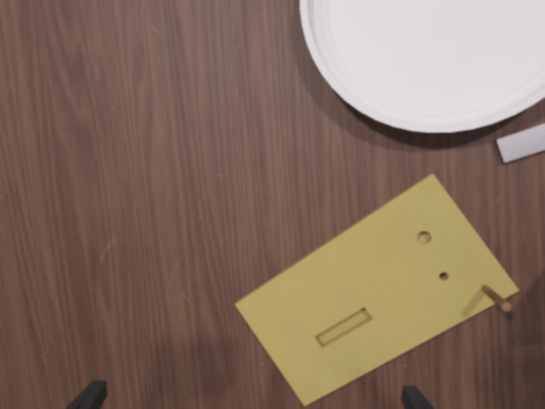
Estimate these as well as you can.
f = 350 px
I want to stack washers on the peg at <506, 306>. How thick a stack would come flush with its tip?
approximately 3.1 centimeters
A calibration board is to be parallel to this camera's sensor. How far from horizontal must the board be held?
approximately 14 deg
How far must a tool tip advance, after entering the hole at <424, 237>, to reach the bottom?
approximately 0.6 centimeters
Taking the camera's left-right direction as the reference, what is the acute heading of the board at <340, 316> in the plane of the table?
approximately 36 deg
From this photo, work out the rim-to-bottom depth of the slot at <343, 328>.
approximately 0.8 centimeters
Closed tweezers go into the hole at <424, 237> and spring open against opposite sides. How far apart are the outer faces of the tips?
approximately 0.9 centimeters
